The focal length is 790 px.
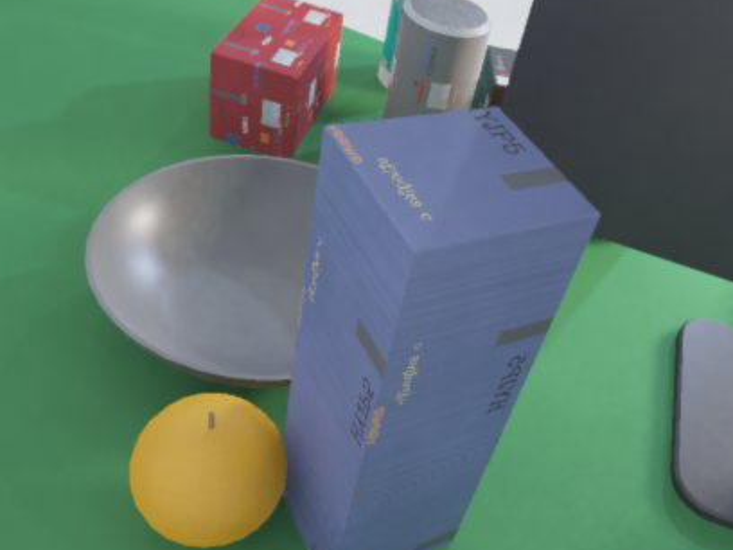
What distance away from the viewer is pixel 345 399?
29.7cm

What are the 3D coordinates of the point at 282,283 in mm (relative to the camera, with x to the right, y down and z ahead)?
(-54, 6, 516)

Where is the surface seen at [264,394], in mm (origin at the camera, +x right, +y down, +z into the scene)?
(-58, 68, 453)

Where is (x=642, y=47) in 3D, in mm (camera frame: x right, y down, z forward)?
(128, -105, 363)

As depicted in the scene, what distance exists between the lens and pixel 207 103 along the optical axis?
66.3 cm

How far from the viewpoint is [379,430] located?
0.936 ft

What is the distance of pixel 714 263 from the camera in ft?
1.37

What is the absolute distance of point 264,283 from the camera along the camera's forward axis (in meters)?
0.51

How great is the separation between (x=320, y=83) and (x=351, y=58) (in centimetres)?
12.1

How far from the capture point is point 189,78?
686 millimetres

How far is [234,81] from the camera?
590 mm

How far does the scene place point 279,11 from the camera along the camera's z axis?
0.64 m

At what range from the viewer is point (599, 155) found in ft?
1.32
